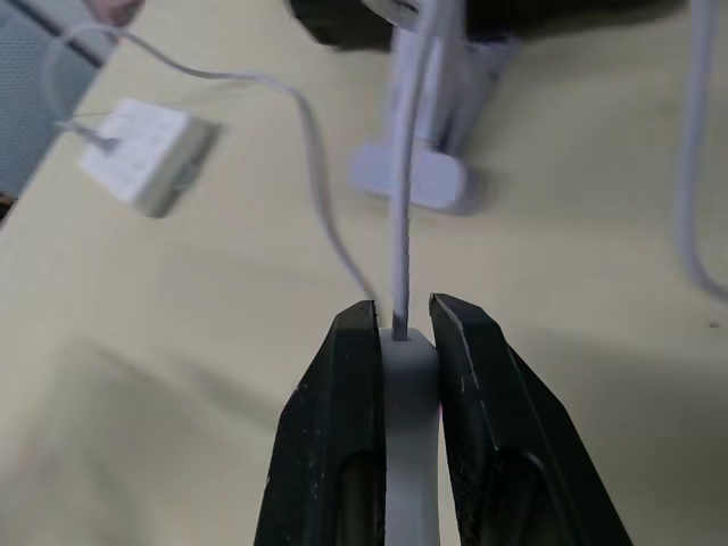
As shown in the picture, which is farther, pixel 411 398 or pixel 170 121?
pixel 170 121

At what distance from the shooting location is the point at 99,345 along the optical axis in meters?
0.340

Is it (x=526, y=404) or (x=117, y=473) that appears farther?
(x=117, y=473)

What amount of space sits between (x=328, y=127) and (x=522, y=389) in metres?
0.263

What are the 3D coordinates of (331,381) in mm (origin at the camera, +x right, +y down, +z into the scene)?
(-4, 16, 67)

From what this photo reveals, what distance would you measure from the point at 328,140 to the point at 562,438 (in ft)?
0.860

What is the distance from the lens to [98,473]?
27.8 cm

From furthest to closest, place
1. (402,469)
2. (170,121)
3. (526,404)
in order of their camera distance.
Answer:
(170,121) > (402,469) > (526,404)

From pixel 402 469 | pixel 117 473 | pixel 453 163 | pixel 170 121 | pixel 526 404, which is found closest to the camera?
pixel 526 404

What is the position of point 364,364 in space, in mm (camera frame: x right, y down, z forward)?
(1, 14, 70)

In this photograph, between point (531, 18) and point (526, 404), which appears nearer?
point (526, 404)

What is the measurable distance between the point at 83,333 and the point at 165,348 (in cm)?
11.5

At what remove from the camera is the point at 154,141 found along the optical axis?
14.44 inches

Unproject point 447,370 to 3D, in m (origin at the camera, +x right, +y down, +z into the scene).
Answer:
(0.016, 0.017, 0.080)

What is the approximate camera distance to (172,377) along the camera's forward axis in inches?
10.94

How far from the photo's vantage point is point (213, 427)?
24.1 centimetres

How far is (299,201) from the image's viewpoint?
0.283 metres

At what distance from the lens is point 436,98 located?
20.6cm

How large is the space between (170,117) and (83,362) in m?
0.207

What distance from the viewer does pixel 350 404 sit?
0.063 meters

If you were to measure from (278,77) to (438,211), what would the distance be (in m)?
0.221

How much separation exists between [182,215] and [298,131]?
116 millimetres

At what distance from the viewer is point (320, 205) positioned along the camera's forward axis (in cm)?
27.1
